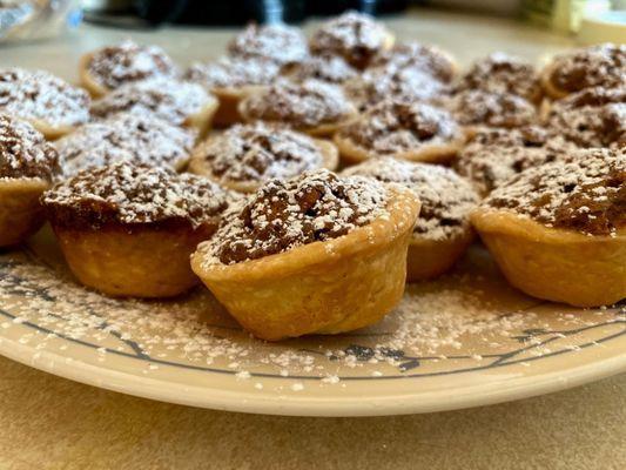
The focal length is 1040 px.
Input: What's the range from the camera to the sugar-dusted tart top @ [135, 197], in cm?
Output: Its depth is about 25.5 centimetres.
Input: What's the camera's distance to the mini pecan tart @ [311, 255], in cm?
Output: 22.2 centimetres.
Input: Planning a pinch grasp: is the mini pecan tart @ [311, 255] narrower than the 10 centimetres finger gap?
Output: Yes
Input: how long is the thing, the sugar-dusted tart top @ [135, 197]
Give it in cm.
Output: 4.6 centimetres or so.
